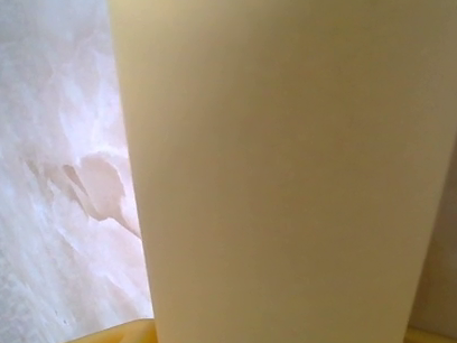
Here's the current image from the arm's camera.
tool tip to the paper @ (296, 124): 6 centimeters
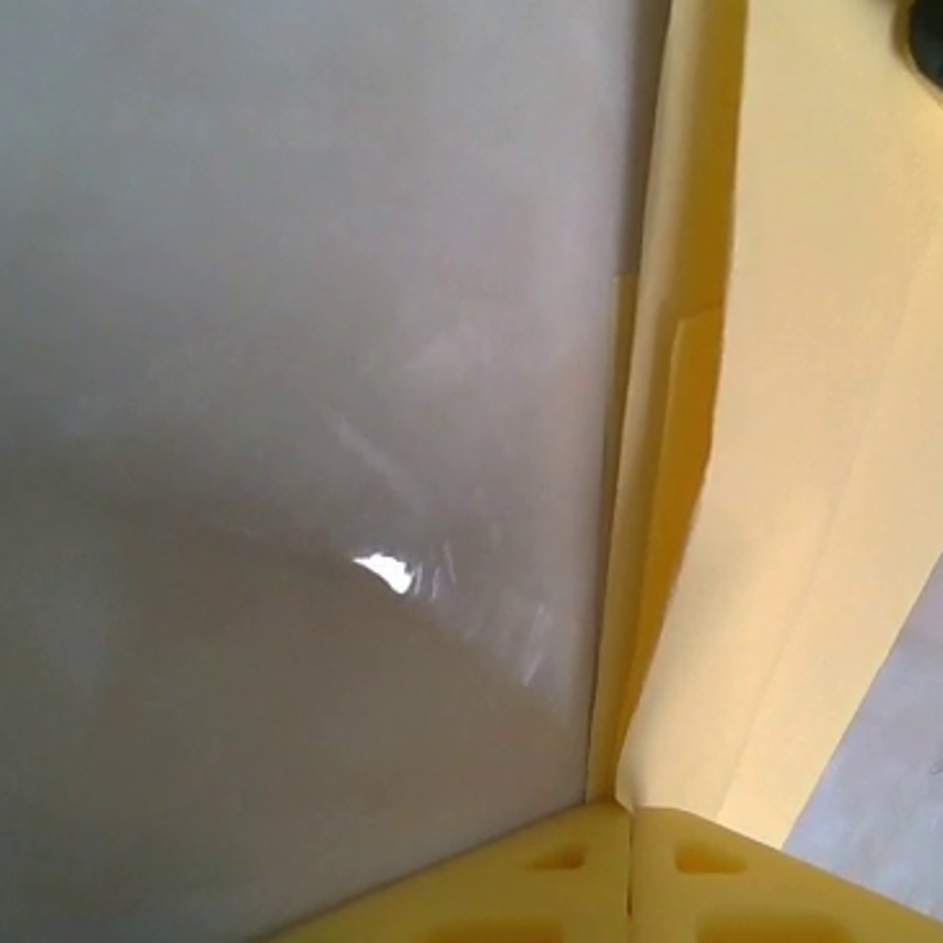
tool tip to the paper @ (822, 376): 5 centimeters
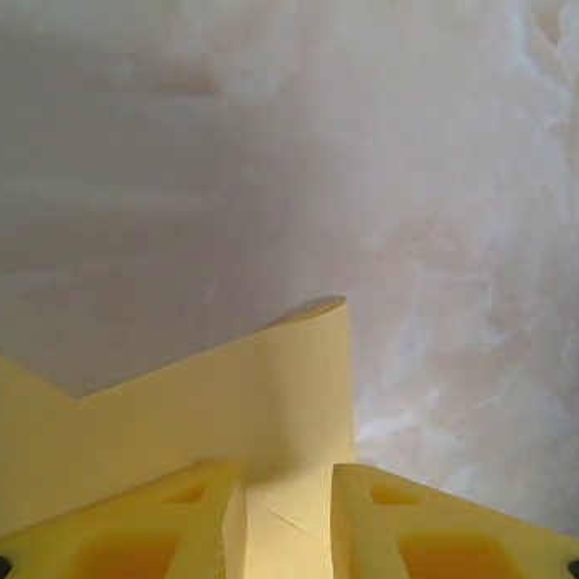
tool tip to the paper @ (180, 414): 2 centimeters
